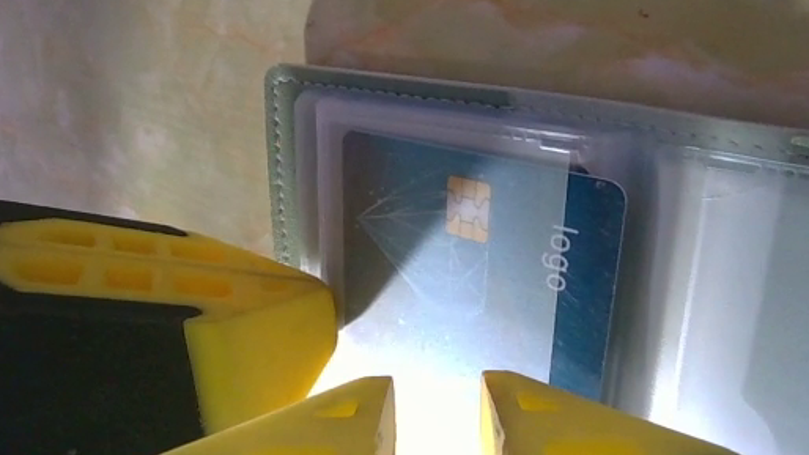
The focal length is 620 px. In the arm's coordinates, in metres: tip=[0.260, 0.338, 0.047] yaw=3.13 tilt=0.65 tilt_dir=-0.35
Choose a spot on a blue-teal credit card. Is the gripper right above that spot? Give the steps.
Blue-teal credit card: pixel (482, 255)
Going straight down, the gripper lands at: (501, 346)
Offset right in the image ≈ -0.003 m
Offset up in the image ≈ 0.017 m
Image right, in the arm's axes = (cos(yaw), sin(yaw)) = (cos(3.13), sin(3.13)) = (-1.000, 0.012)
Image up, in the arm's axes = (-sin(yaw), cos(yaw)) = (-0.012, -1.000)
Move = offset right * image right + offset up * image up = -0.003 * (-1.000, 0.012) + 0.017 * (-0.012, -1.000) = (0.003, -0.017) m
New position = tip + move = (0.260, 0.338) + (0.003, -0.017) = (0.263, 0.321) m
Length of the move = sqrt(0.003^2 + (-0.017)^2) = 0.017 m
Lined up (within 0.02 m)? 0.017 < 0.02, so yes
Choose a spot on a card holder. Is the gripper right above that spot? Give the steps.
Card holder: pixel (765, 336)
Going straight down, the gripper lands at: (501, 346)
Offset right in the image ≈ 0.040 m
Offset up in the image ≈ 0.010 m
Image right, in the arm's axes = (cos(yaw), sin(yaw)) = (cos(3.13), sin(3.13)) = (-1.000, 0.012)
Image up, in the arm's axes = (-sin(yaw), cos(yaw)) = (-0.012, -1.000)
Move = offset right * image right + offset up * image up = 0.040 * (-1.000, 0.012) + 0.010 * (-0.012, -1.000) = (-0.040, -0.010) m
New position = tip + move = (0.260, 0.338) + (-0.040, -0.010) = (0.220, 0.328) m
Length of the move = sqrt((-0.040)^2 + (-0.010)^2) = 0.041 m
Lined up (within 0.02 m)? 0.041 >= 0.02, so no
